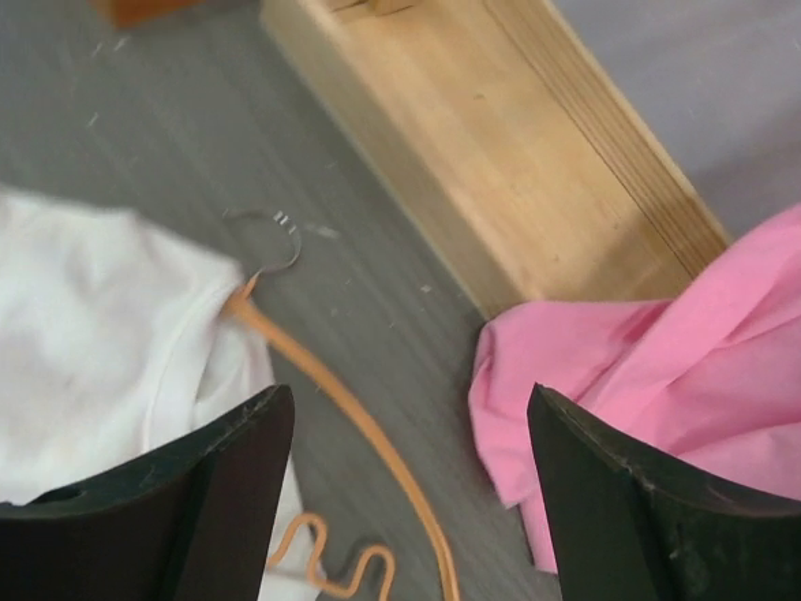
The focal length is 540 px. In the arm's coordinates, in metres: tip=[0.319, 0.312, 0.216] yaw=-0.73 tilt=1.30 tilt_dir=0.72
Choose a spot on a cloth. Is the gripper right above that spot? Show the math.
Cloth: at (732, 376)
Where the gripper would land: (284, 484)
Offset right in the picture ≈ 0.277 m
Offset up in the picture ≈ 0.072 m
Picture right, in the arm's axes = (cos(yaw), sin(yaw)) = (cos(-0.73), sin(-0.73)) = (0.745, -0.667)
Picture up, in the arm's axes = (-sin(yaw), cos(yaw)) = (0.667, 0.745)
Move = offset right × picture right + offset up × picture up = 0.277 × (0.745, -0.667) + 0.072 × (0.667, 0.745) = (0.254, -0.131) m
Goal = tip + move = (0.319, 0.312) + (0.254, -0.131) = (0.573, 0.181) m
Distance to move = √(0.254² + (-0.131)²) = 0.286 m
Lined up (within 0.02 m)? 0.286 ≥ 0.02, so no
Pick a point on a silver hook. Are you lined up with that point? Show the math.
Silver hook: at (280, 217)
Where the gripper would land: (284, 484)
Offset right in the picture ≈ -0.021 m
Offset up in the picture ≈ 0.177 m
Picture right, in the arm's axes = (cos(yaw), sin(yaw)) = (cos(-0.73), sin(-0.73)) = (0.745, -0.667)
Picture up, in the arm's axes = (-sin(yaw), cos(yaw)) = (0.667, 0.745)
Move = offset right × picture right + offset up × picture up = -0.021 × (0.745, -0.667) + 0.177 × (0.667, 0.745) = (0.102, 0.146) m
Goal = tip + move = (0.319, 0.312) + (0.102, 0.146) = (0.421, 0.458) m
Distance to move = √(0.102² + 0.146²) = 0.178 m
Lined up (within 0.02 m)? 0.178 ≥ 0.02, so no
